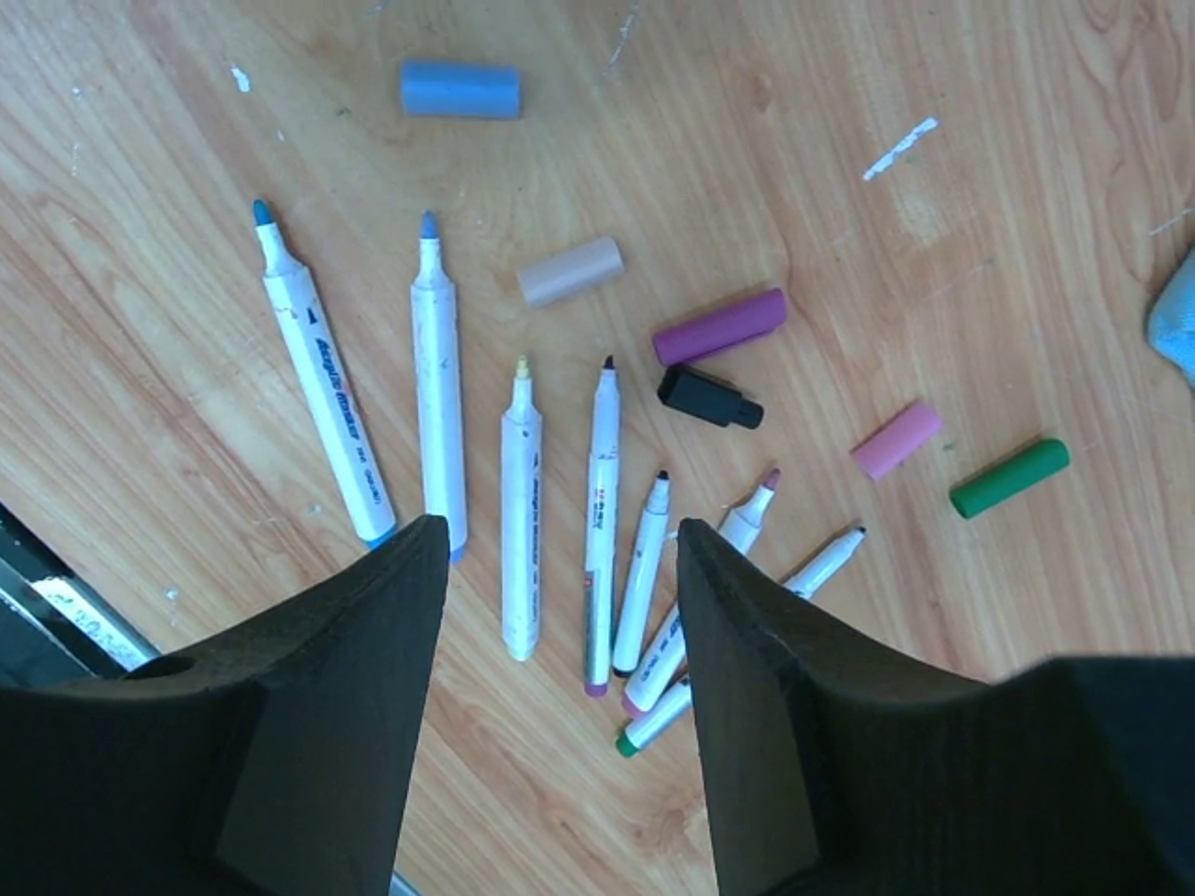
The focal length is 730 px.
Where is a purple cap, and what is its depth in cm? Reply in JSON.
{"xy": [757, 316], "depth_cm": 22.2}
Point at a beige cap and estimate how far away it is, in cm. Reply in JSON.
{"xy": [587, 266], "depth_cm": 21.0}
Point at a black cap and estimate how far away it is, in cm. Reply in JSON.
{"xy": [686, 391], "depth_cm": 22.8}
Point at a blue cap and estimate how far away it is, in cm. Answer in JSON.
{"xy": [434, 88], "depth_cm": 18.5}
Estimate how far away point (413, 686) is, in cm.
12.1
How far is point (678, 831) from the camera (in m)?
0.326
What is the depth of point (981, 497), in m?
0.264
